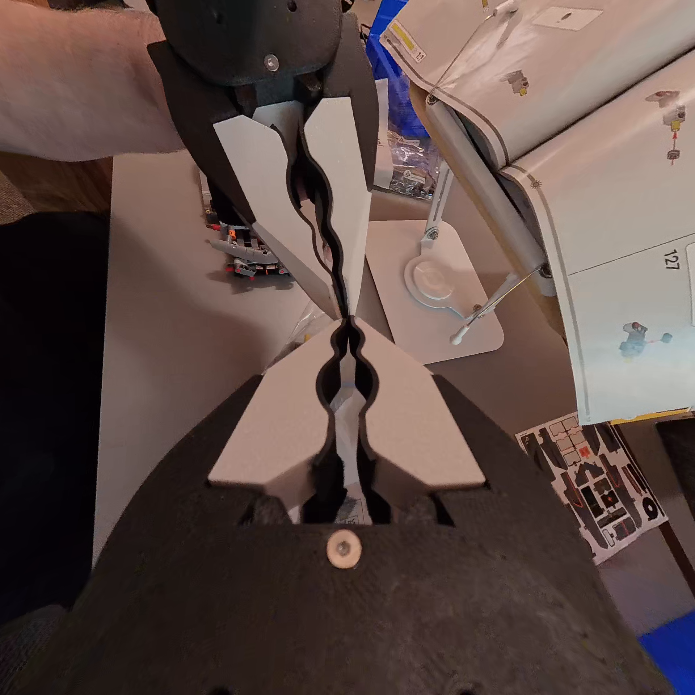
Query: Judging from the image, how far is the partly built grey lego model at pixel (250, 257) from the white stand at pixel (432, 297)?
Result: 0.236 m
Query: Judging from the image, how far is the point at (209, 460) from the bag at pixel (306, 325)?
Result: 0.281 m
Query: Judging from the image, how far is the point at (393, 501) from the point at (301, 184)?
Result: 0.179 m
